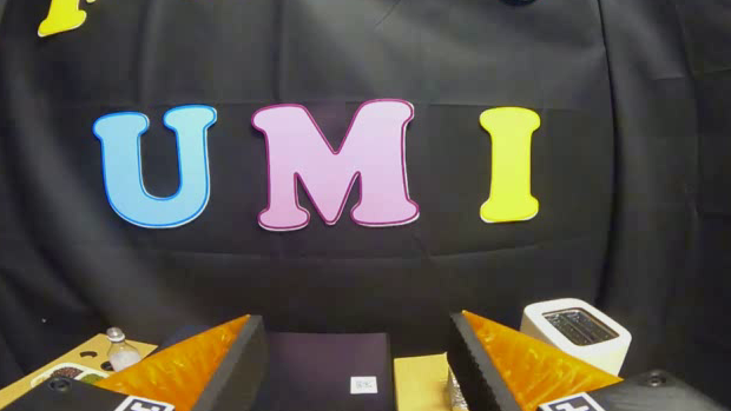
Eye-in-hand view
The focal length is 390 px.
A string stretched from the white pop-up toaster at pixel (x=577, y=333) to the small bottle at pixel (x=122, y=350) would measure 71.4 centimetres.
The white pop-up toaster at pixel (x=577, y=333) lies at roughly 47.8 centimetres from the camera.
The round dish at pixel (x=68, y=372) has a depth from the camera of 54.9 centimetres.
